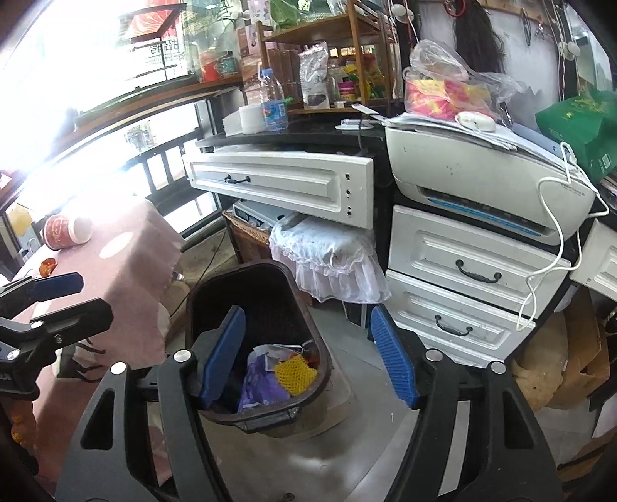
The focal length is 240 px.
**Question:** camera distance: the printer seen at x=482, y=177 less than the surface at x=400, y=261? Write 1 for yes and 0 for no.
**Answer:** 1

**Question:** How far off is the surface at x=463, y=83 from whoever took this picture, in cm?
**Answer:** Depth: 28.8 cm.

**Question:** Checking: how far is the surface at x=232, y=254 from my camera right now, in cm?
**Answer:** I'd say 131.8 cm.

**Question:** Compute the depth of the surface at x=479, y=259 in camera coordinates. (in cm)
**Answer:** The camera is 39.6 cm from the surface at x=479, y=259.

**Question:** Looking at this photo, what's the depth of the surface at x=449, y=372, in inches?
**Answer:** The camera is 2.5 in from the surface at x=449, y=372.

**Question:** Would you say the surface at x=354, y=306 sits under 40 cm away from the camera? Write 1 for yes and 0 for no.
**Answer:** 0

